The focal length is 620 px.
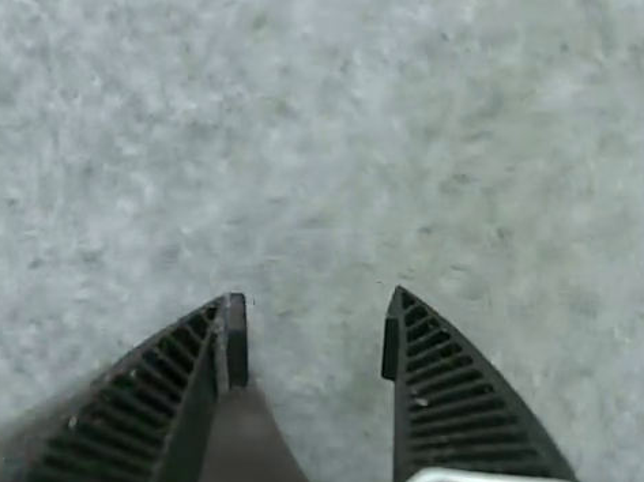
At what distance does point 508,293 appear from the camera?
7.06 inches

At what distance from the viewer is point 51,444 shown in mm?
83

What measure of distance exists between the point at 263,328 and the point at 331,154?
0.047 m

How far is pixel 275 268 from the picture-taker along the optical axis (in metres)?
0.156

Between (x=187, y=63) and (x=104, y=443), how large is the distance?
0.289 feet

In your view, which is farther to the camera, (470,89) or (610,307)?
(610,307)

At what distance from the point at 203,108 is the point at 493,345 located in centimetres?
10.4

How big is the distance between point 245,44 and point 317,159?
0.109 feet

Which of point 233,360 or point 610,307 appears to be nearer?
point 233,360

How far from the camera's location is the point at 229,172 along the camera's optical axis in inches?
5.83

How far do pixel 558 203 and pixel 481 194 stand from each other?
2.5 cm

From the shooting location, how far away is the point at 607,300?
7.52 inches

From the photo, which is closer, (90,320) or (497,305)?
(90,320)

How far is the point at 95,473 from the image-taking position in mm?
81

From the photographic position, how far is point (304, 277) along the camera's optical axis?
15.9 centimetres

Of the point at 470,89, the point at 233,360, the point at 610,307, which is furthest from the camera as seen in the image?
the point at 610,307

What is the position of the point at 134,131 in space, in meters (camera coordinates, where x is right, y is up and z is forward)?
(-0.043, 0.025, 0.139)

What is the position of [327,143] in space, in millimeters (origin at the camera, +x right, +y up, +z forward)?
(1, 24, 155)

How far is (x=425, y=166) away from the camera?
0.165 m

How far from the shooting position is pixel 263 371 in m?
0.159

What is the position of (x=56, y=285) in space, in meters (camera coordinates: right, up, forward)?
(-0.061, -0.010, 0.138)

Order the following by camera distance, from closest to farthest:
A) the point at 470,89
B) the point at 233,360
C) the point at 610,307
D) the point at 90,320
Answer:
the point at 233,360
the point at 90,320
the point at 470,89
the point at 610,307
